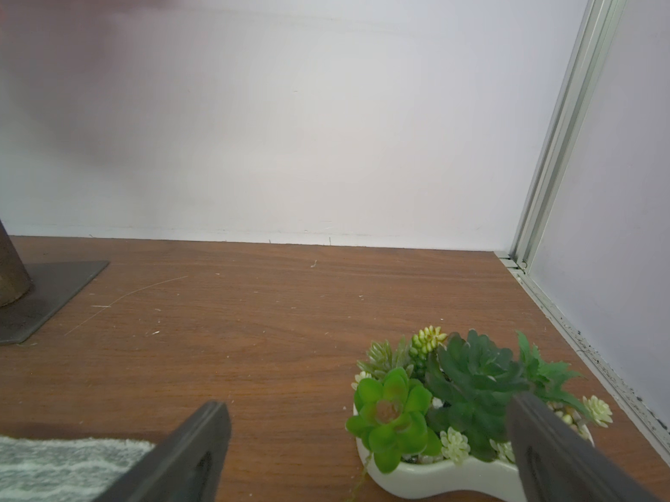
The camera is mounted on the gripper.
the white succulent dish @ <424, 480> offset from the gripper tips along pointing direction (millimetres): 33
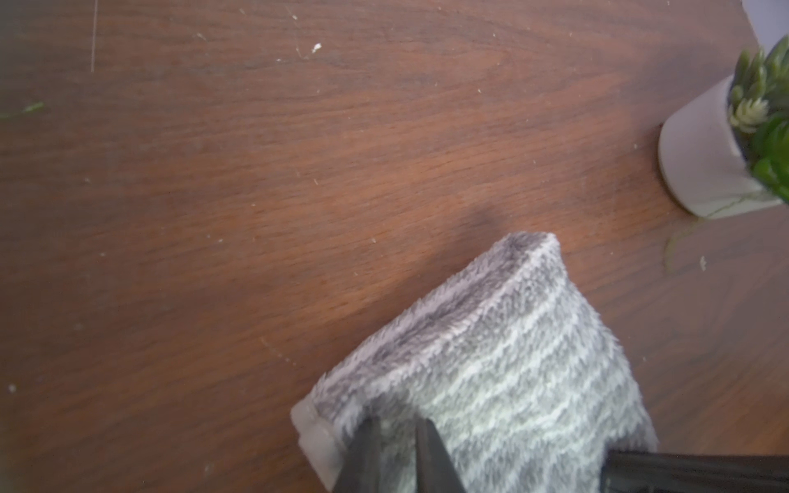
the white pot @ <700, 162> offset from the gripper tips along pointing direction (millimetres): 128
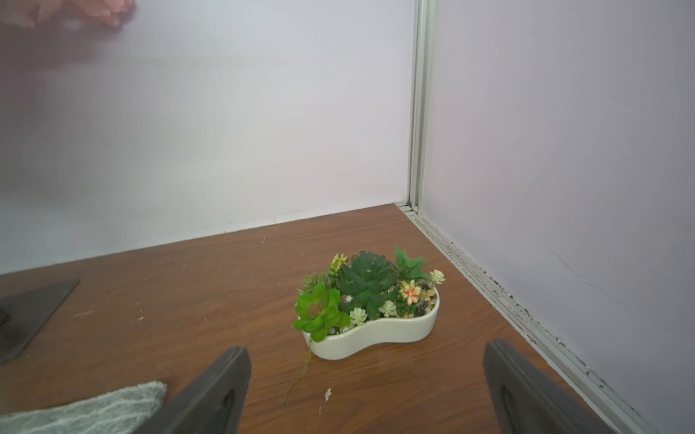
the white dish @ <376, 335> offset from the gripper tips along pointing direction (millimetres): 118
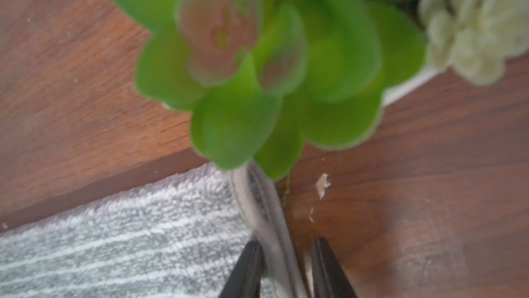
the dishcloth @ <97, 262> offset from the gripper tips along pointing direction (millimetres): 16
